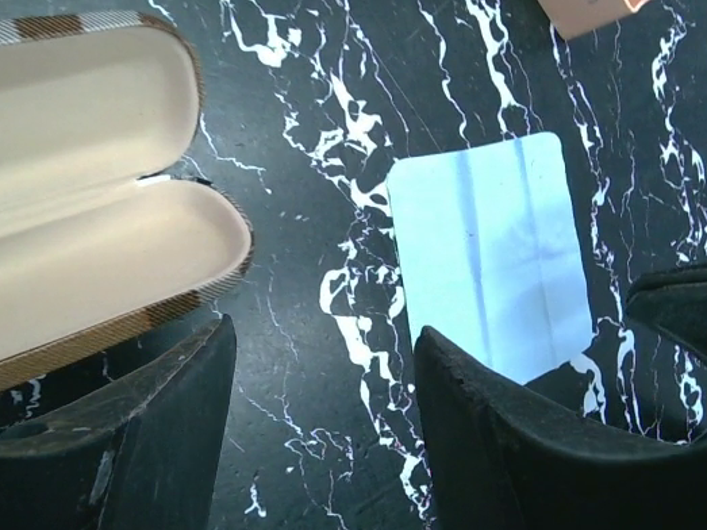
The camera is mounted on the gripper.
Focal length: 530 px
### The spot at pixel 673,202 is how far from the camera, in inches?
15.0in.

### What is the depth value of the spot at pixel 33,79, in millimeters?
151mm.

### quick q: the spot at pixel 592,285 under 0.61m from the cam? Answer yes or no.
Yes.

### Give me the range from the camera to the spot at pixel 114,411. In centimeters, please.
8.2cm.

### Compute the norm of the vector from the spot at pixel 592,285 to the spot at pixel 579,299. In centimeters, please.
1.5cm.

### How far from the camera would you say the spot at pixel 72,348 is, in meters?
0.142m.

